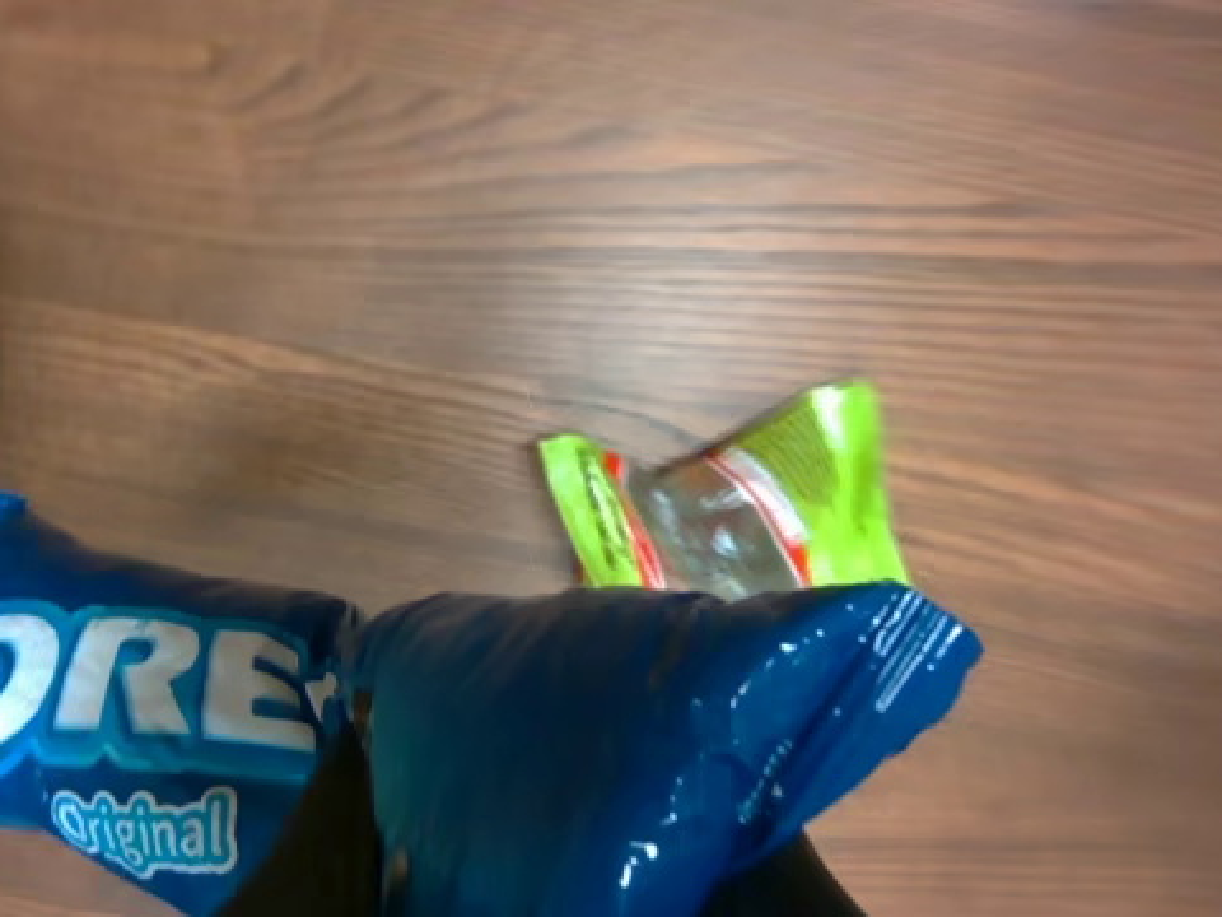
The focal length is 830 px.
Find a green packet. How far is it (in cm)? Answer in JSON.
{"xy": [757, 518], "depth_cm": 33.1}
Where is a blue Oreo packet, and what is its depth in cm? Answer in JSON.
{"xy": [619, 729], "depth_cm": 6.5}
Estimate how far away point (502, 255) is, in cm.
37.1
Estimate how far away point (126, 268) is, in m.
0.37
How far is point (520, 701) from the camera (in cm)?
7.5
